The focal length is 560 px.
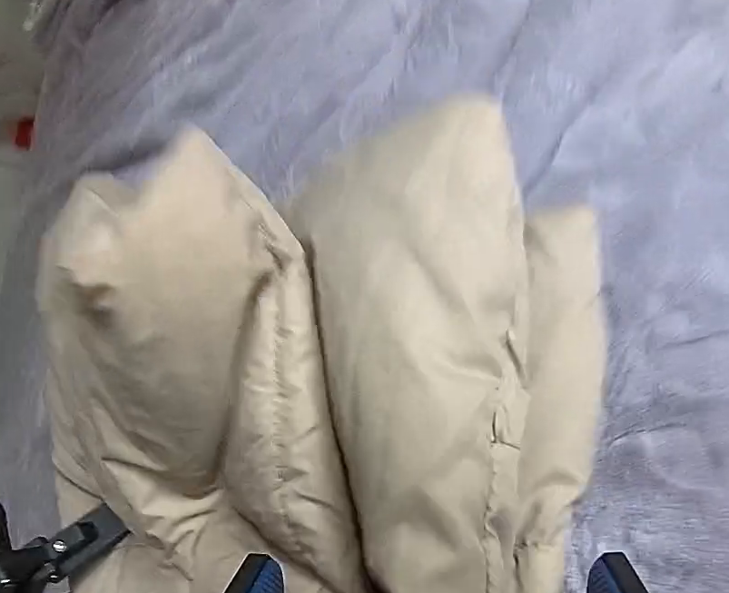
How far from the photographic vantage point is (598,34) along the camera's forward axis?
0.660 ft

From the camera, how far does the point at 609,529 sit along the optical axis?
6.31 inches

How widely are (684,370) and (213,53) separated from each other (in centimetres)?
50.1

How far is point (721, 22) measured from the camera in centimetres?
16.5

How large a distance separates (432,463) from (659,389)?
0.291 feet

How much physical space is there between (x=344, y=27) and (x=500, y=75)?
156 mm

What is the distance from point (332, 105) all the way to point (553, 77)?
0.15m

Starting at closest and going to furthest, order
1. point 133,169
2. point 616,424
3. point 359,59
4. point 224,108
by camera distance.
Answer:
1. point 616,424
2. point 359,59
3. point 224,108
4. point 133,169

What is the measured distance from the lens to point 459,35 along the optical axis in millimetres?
259

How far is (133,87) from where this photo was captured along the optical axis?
0.69 m

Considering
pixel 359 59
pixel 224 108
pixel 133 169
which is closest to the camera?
pixel 359 59

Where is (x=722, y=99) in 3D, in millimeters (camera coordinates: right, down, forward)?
(121, -78, 162)

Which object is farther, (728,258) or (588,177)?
(588,177)

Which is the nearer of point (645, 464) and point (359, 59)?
point (645, 464)

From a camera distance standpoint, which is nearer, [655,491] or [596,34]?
[655,491]

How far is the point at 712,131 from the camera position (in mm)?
163

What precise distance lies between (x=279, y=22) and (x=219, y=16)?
15.3cm

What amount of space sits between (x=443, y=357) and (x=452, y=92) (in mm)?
170

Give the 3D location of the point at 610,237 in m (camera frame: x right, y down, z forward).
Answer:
(0.085, -0.024, 0.184)

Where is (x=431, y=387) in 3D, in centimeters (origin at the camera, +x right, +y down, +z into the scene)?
(1.5, 2.0, 12.5)

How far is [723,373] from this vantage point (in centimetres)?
14.7

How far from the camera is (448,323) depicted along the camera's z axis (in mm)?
130

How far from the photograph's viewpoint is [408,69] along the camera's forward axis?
0.28 metres
